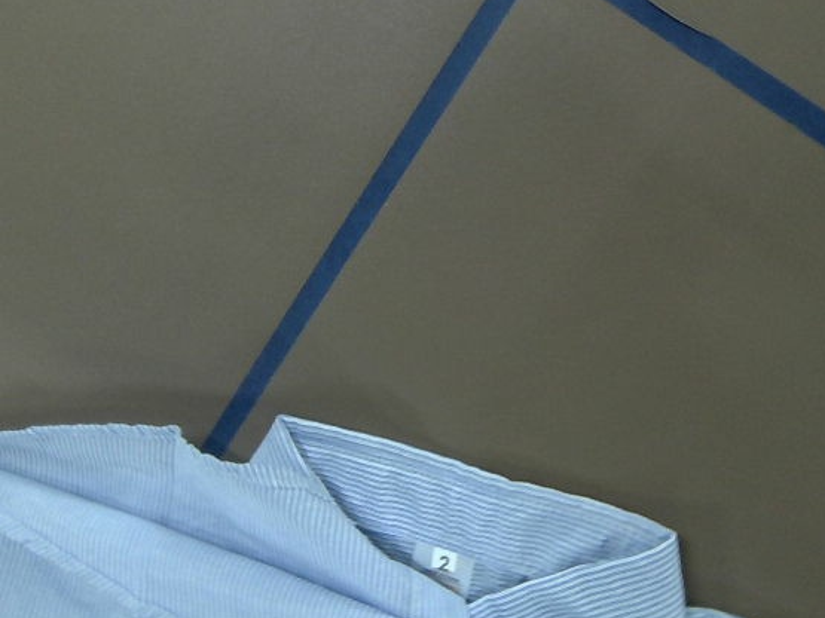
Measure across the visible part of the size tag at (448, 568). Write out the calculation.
True span ≈ 2.6 cm
Edges: (413, 551), (470, 579)
Span in pixels = √((470 − 413)² + (579 − 551)²) = 64 px
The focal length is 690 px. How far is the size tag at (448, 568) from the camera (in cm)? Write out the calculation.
Distance from the camera = focal length × true span / span in pixels = 690 × 2.6 / 64 = 28.0 cm
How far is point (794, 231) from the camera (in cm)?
24.4
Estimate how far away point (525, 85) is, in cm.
25.9
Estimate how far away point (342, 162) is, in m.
0.276
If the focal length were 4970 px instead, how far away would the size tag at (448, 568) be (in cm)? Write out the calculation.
Distance from the camera = focal length × true span / span in pixels = 4970 × 2.6 / 64 = 201.9 cm
